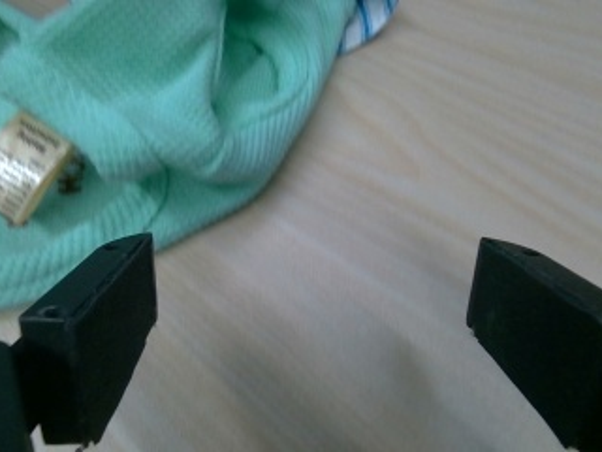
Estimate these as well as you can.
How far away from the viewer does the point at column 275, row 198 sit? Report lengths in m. 0.151 metres
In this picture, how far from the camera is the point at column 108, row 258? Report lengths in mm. 78 millimetres
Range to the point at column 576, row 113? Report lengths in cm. 17.7 centimetres
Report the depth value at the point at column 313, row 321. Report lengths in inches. 5.1 inches
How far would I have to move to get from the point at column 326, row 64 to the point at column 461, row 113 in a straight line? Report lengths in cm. 6.0 centimetres
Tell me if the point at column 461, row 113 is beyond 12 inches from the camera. No
